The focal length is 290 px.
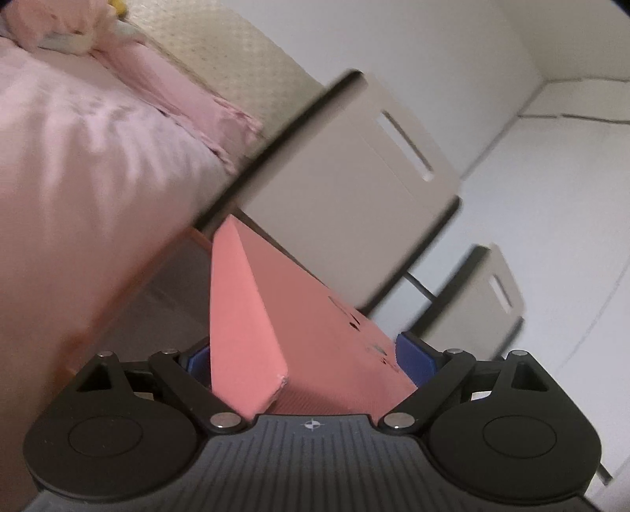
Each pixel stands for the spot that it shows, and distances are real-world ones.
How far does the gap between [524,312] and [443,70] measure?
51.42 inches

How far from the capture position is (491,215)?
1.114m

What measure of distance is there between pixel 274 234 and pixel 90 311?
1.140ft

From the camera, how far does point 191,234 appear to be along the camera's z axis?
0.396 m

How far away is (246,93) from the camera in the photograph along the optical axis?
3.325 ft

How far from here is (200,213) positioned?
0.417 metres

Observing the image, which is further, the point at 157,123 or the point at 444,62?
the point at 444,62

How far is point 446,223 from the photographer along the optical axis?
53.4 cm

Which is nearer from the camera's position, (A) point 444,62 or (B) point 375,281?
(B) point 375,281

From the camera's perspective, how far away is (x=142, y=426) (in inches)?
2.05

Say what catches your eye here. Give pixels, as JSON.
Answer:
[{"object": "pink box lid", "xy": [251, 327]}]

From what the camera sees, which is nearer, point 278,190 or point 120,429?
point 120,429

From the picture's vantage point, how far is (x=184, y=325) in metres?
0.414

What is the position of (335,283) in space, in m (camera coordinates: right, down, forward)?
(0.040, 0.031, 0.506)

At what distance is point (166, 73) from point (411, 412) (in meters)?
0.977

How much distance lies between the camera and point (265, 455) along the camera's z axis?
4.9 cm

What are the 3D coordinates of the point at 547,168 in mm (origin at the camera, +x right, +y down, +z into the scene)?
(1071, -438, 975)

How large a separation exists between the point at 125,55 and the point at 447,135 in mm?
1495
